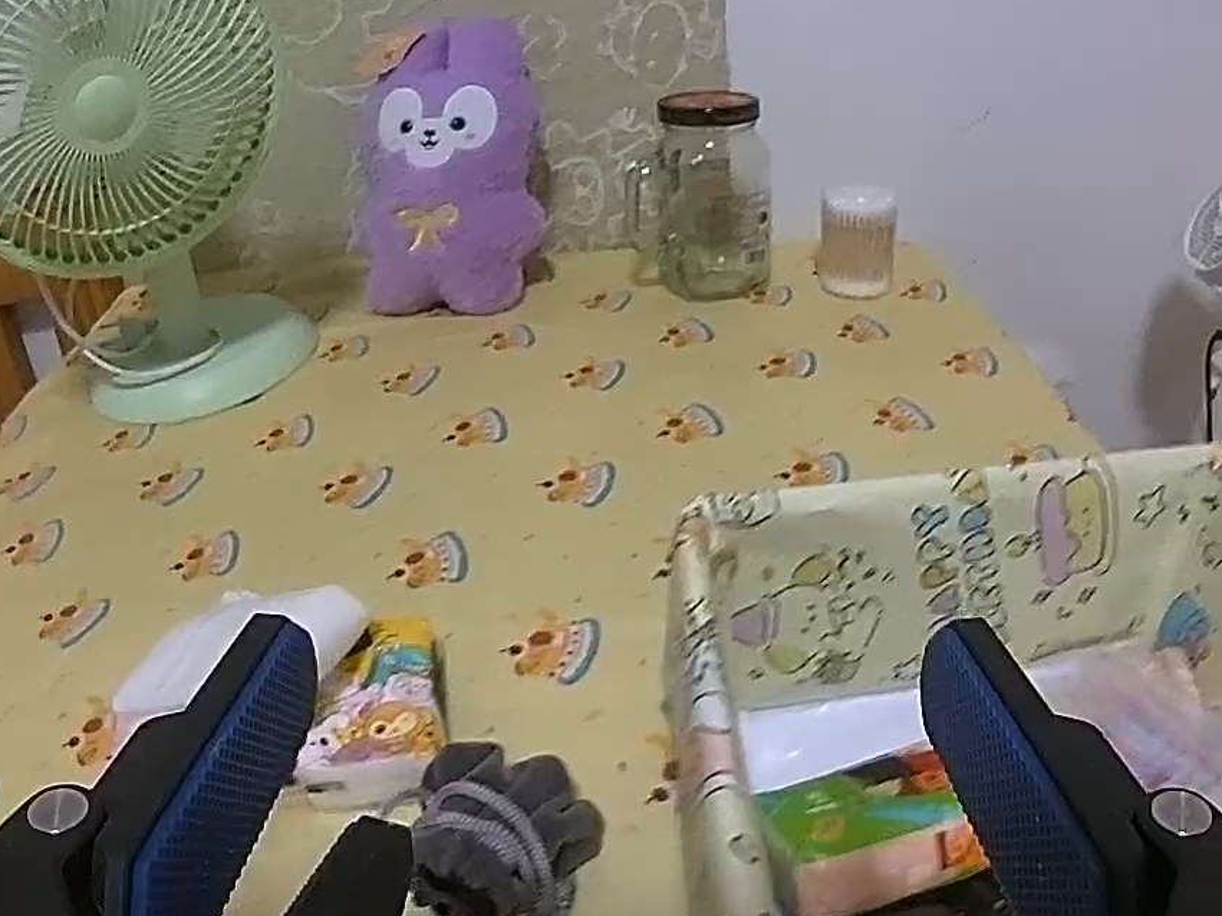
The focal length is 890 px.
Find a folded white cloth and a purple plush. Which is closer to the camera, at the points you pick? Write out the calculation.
Folded white cloth: pixel (185, 653), depth: about 28.2 cm
Purple plush: pixel (451, 181), depth: about 60.3 cm
Comparison: 28.2 < 60.3
Answer: folded white cloth
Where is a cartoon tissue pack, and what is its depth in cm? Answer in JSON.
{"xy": [379, 720], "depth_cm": 27.8}
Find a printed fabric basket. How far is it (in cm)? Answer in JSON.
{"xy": [1054, 540], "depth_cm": 26.0}
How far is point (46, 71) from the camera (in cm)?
38.0
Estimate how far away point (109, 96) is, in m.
0.391
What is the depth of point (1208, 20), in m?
0.636
